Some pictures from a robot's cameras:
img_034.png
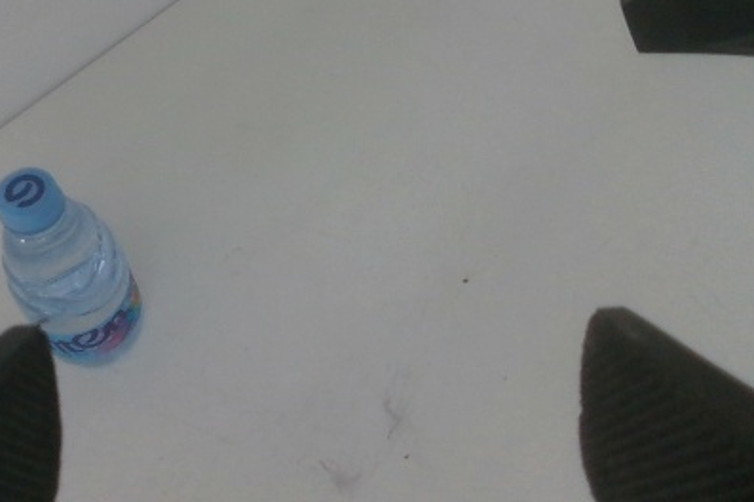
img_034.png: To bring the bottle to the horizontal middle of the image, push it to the right.
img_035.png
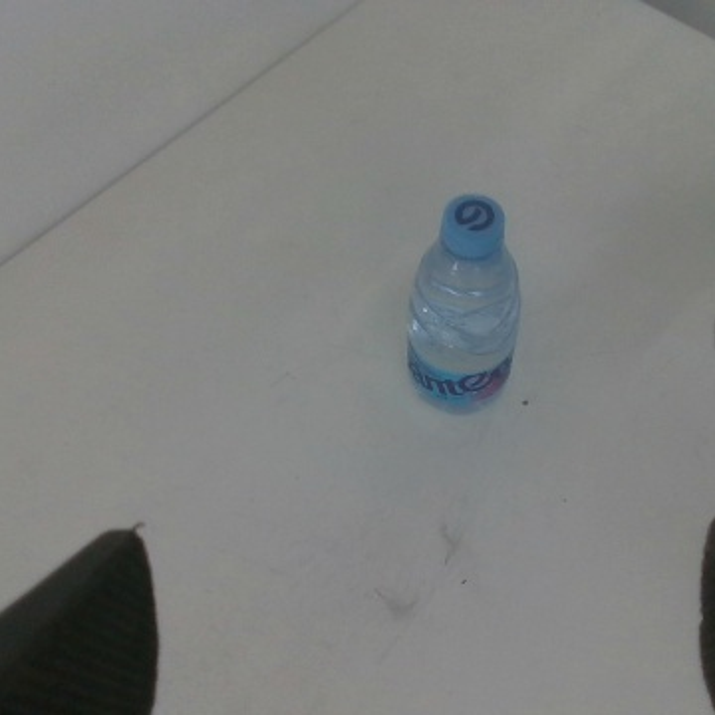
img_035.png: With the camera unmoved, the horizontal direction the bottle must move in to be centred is left.
